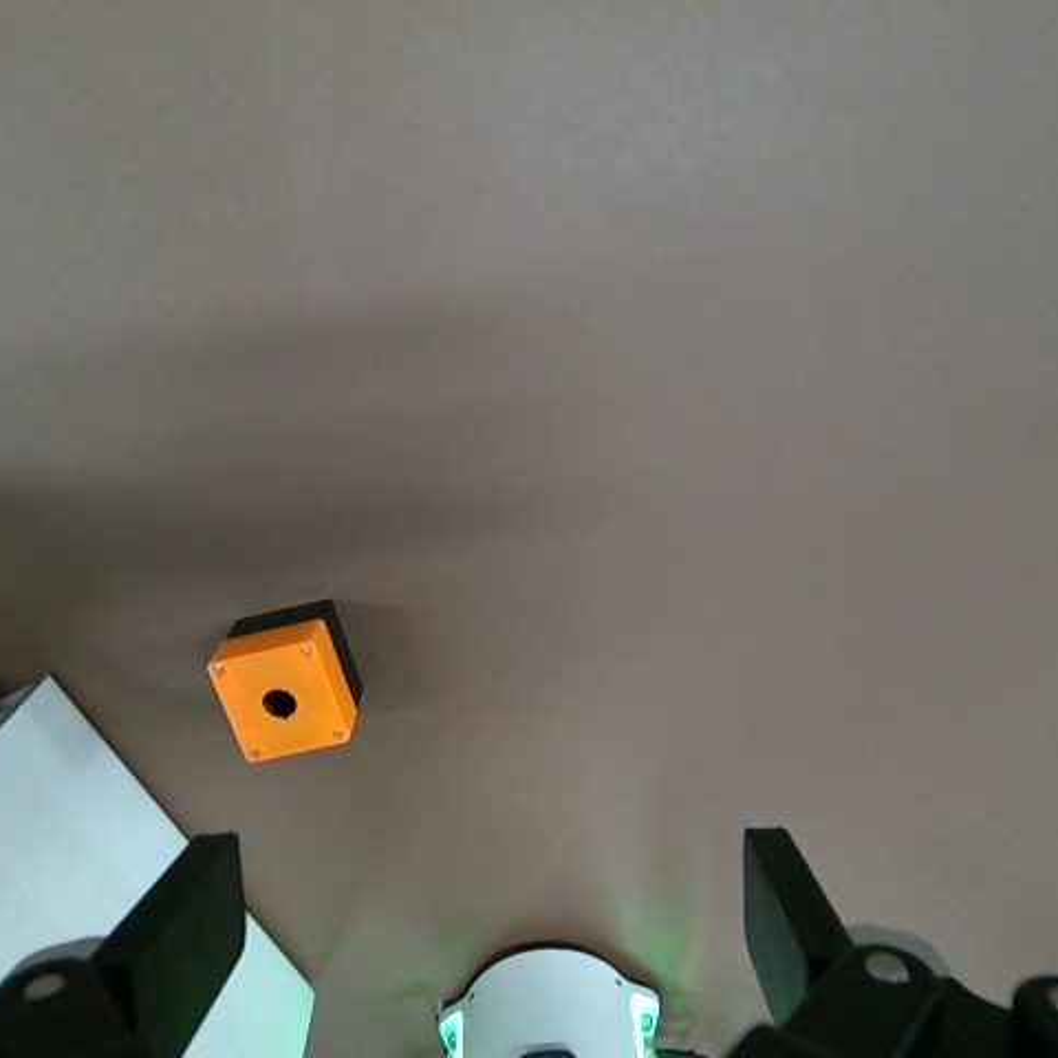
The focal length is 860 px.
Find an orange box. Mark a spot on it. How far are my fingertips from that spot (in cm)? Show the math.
Where the fingertips would meet: pixel (493, 843), depth ≈ 16.4 cm
Orange box: pixel (283, 671), depth ≈ 54.2 cm
Forward = object depth - fingertip depth = 54.2 - 16.4 = 37.8 cm
Right of the fingertips ≈ -15.9 cm
Down from the fingertips ≈ 2.9 cm
Distance = sqrt(forward^2 + right^2 + down^2) = sqrt(37.8^2 + (-15.9)^2 + 2.9^2) = 41.1 cm
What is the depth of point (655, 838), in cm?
68.1
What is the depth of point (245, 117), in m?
0.482
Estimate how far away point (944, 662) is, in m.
0.631
